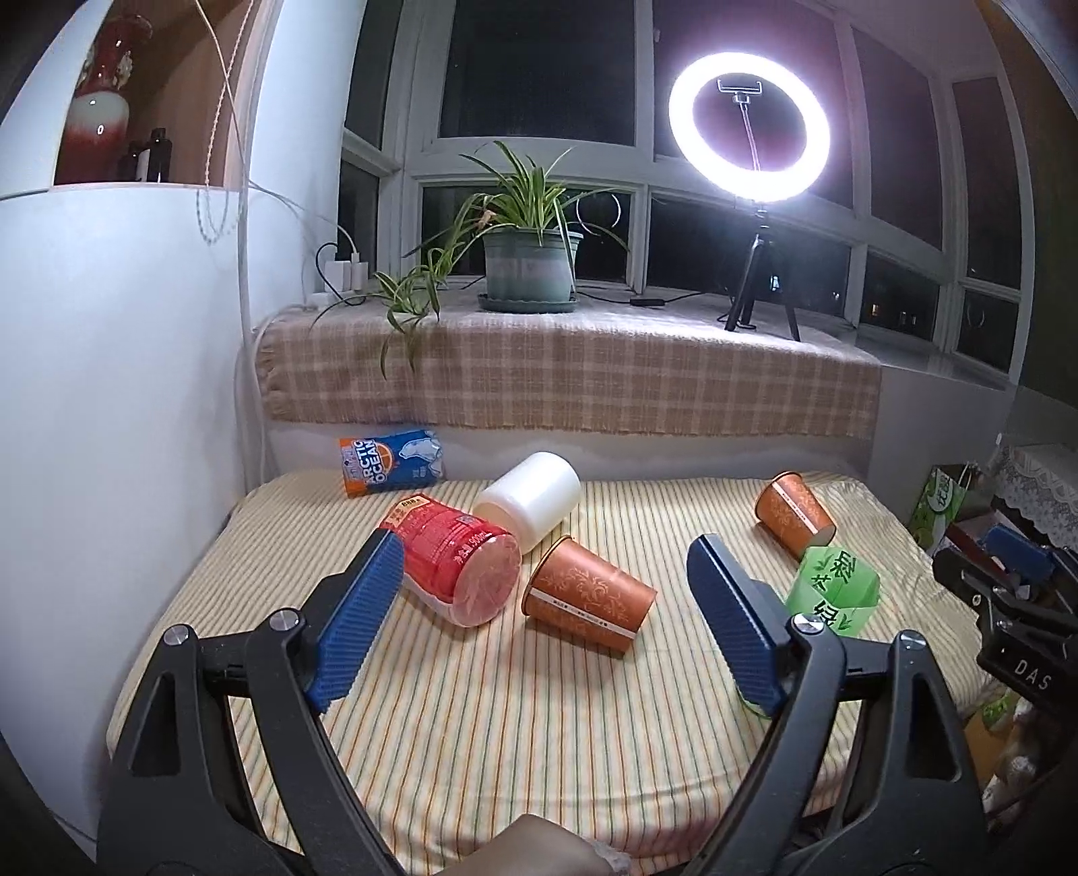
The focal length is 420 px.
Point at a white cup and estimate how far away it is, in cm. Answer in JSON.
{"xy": [533, 496], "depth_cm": 36.5}
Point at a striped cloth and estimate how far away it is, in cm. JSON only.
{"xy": [540, 728], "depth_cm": 21.2}
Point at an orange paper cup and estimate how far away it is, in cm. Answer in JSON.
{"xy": [590, 597], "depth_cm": 26.5}
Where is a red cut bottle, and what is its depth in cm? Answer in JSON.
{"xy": [465, 560], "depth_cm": 26.3}
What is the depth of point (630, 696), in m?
0.24
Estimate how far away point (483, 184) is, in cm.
104.7
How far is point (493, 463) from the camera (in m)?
0.52
